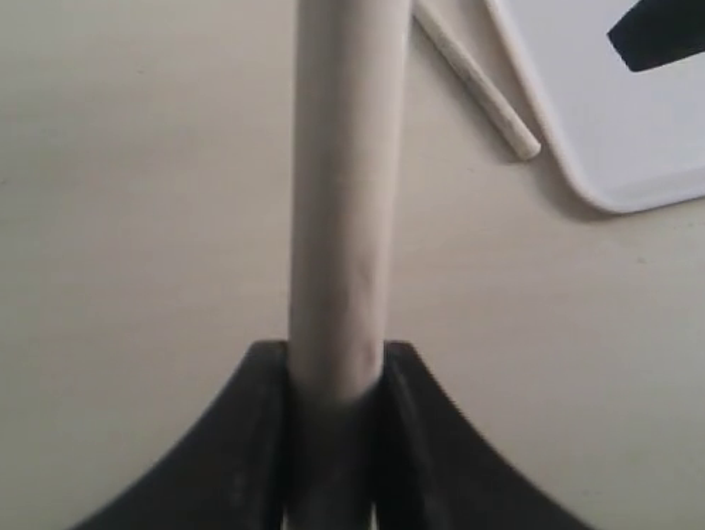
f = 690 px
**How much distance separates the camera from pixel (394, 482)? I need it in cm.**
9.4 cm

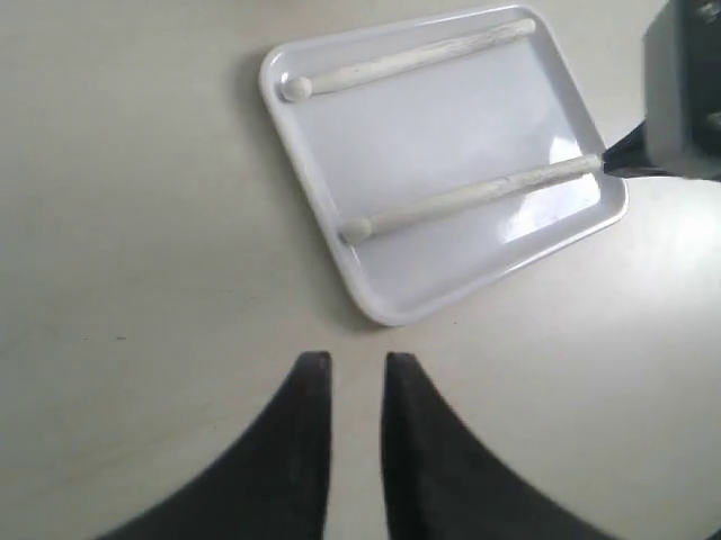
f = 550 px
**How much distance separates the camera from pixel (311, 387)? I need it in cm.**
9.7 cm

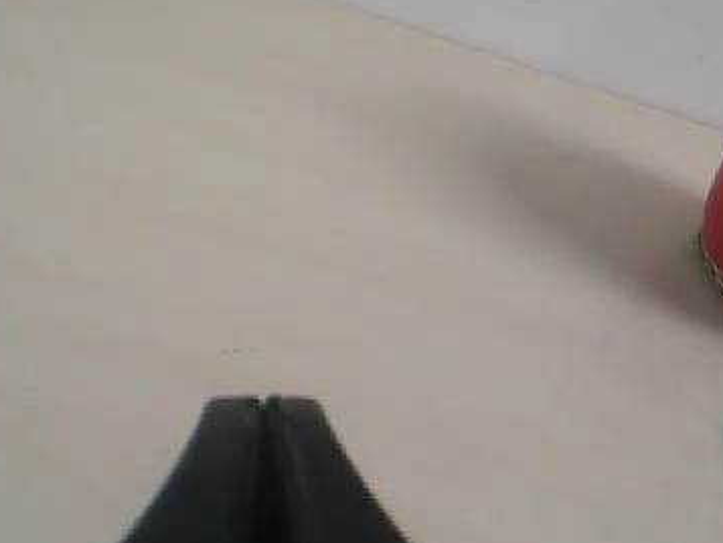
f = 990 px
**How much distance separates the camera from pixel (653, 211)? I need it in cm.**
58.1 cm

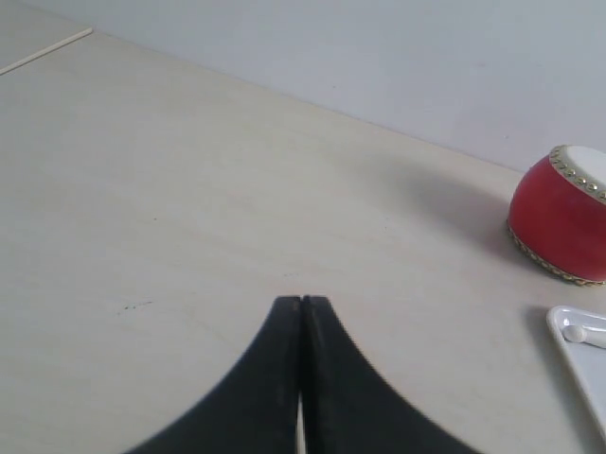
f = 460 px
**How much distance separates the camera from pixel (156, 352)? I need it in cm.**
29.4 cm

